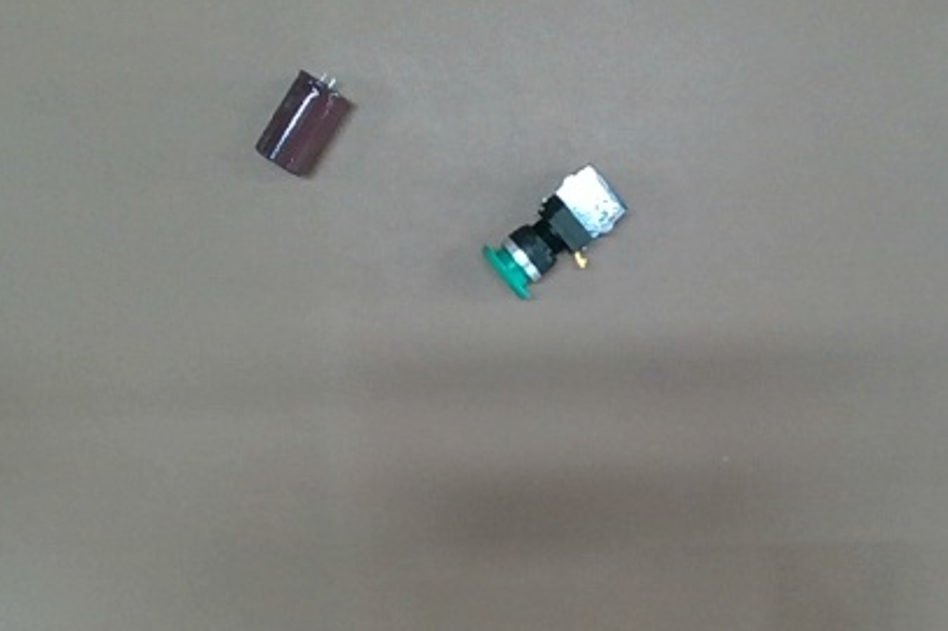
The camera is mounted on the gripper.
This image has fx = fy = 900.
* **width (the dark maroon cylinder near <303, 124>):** 3.3cm.
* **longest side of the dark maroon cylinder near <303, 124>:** 5.5cm.
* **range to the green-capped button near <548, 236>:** 49.7cm.
